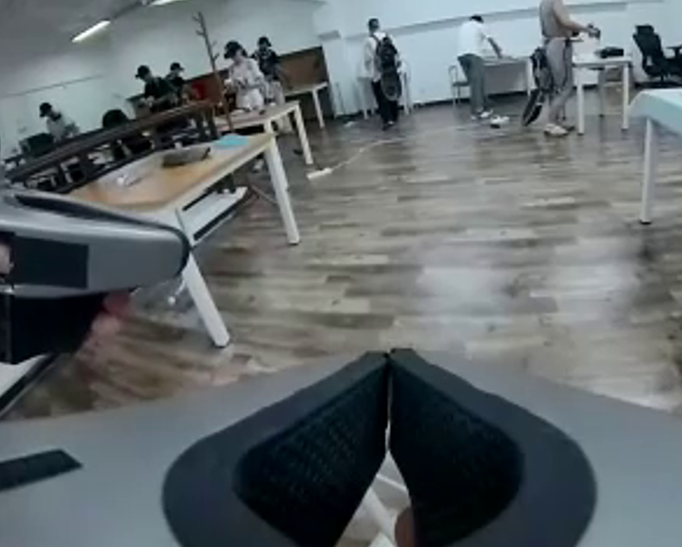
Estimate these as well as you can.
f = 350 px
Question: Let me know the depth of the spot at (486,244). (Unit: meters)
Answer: 1.85 m

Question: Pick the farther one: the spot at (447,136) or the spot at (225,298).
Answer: the spot at (447,136)

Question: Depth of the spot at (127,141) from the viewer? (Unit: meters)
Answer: 3.72 m

